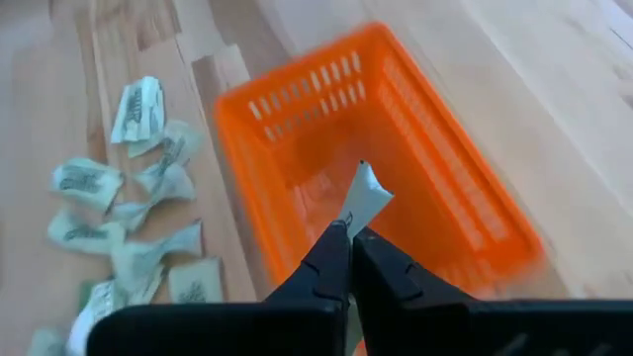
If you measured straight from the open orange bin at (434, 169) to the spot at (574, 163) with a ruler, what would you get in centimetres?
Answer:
8.9cm
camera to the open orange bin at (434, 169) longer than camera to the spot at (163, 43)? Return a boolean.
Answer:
false
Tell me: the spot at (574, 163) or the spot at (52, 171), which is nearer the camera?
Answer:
the spot at (574, 163)
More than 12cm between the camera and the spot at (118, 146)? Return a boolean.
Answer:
true
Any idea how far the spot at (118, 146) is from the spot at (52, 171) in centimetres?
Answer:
6.4cm
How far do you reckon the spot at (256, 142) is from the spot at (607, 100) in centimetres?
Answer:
24.1cm
